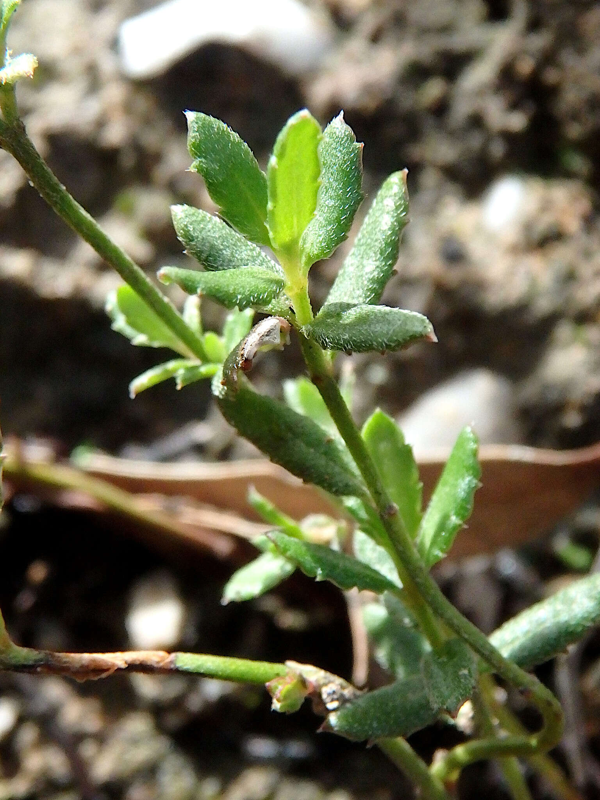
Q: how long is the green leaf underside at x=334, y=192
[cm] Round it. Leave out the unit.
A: 1
